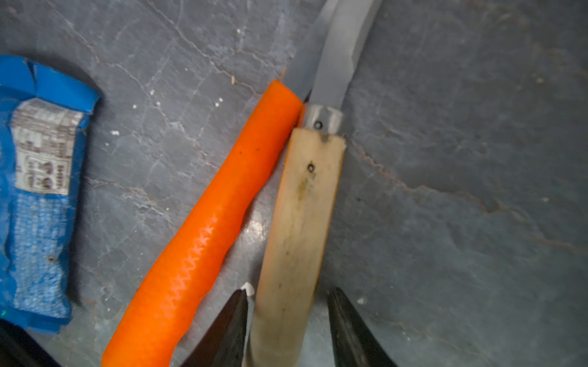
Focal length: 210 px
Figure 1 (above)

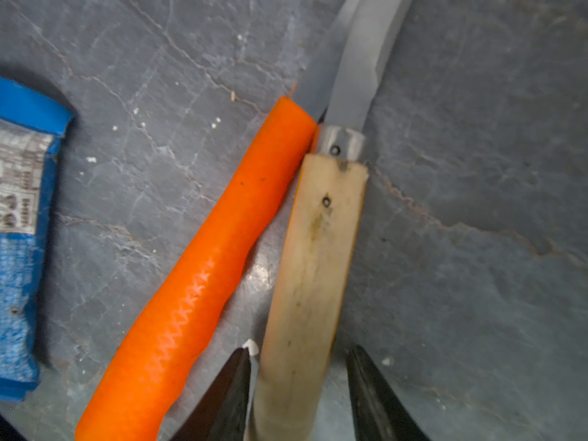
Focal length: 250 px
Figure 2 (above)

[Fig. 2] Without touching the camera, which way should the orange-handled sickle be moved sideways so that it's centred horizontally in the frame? right
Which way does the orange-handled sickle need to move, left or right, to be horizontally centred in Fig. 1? right
